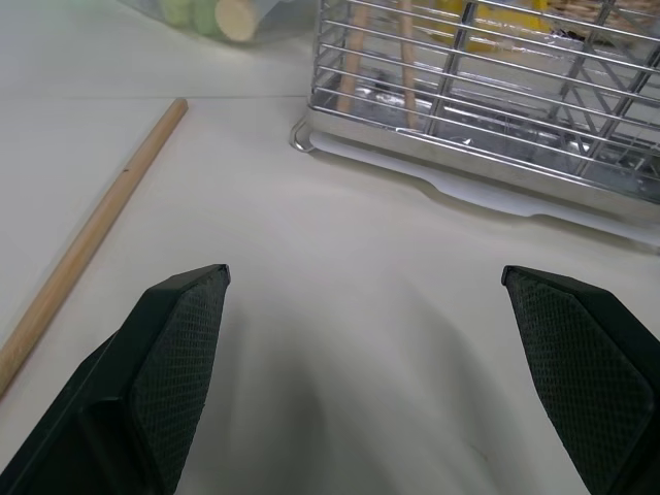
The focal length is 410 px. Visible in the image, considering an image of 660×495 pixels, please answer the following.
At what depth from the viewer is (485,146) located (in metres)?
0.21

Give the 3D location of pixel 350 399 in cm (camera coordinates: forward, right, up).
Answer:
(12.2, 0.6, -4.5)

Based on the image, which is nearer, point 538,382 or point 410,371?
point 538,382

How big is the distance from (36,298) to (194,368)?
0.281 ft

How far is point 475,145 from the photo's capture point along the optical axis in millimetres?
209

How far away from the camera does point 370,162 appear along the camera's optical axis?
0.721 ft

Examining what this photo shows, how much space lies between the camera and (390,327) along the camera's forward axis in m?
0.14

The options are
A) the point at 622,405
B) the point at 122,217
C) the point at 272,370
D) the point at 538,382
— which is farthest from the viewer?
the point at 122,217

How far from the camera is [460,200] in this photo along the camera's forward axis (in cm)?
21.8

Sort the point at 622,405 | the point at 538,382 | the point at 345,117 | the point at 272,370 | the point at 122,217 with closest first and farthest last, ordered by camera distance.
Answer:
the point at 622,405 → the point at 538,382 → the point at 272,370 → the point at 122,217 → the point at 345,117

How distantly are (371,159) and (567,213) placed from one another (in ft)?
0.34

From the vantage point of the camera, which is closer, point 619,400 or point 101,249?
point 619,400

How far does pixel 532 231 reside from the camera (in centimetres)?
20.6

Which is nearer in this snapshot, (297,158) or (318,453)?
(318,453)

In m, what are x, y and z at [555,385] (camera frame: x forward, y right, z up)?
(0.081, 0.045, -0.027)

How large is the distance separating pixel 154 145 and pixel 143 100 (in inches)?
2.29

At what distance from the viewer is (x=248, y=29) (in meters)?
0.33

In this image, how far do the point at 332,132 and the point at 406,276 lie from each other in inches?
3.97

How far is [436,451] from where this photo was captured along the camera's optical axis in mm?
114

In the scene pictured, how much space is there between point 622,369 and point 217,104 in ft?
0.83

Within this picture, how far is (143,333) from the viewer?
0.215ft

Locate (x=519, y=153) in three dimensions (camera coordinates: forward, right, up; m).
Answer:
(0.205, 0.096, 0.049)
